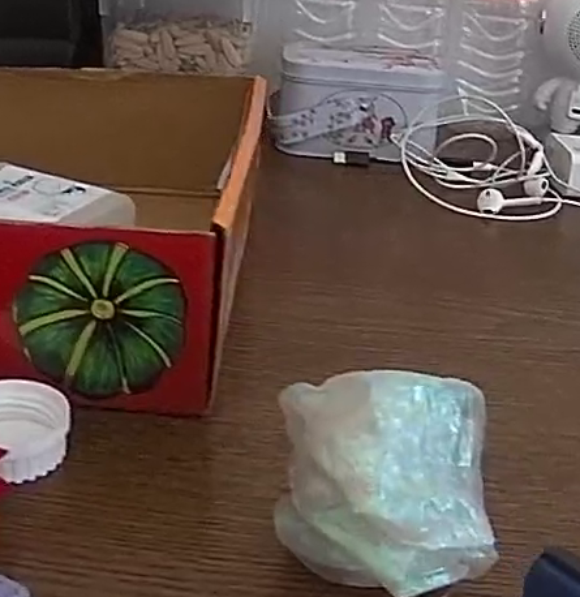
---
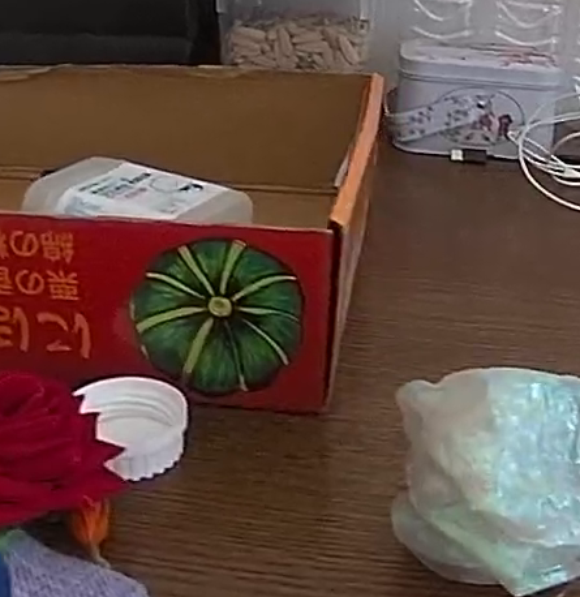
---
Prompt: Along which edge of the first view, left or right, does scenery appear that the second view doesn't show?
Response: right

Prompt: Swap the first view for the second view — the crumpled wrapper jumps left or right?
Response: right

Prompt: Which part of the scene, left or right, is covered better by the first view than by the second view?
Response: right

